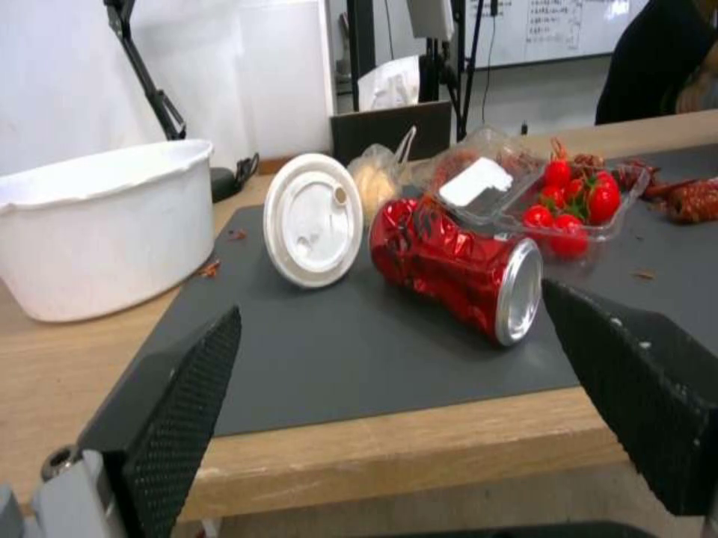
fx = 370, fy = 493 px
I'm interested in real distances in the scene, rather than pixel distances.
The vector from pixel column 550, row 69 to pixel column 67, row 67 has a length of 298cm.
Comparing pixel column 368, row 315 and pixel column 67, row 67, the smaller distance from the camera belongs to pixel column 368, row 315.
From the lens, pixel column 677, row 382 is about 7cm away.
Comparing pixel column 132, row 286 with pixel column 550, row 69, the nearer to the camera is pixel column 132, row 286.
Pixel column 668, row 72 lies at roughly 158cm from the camera.
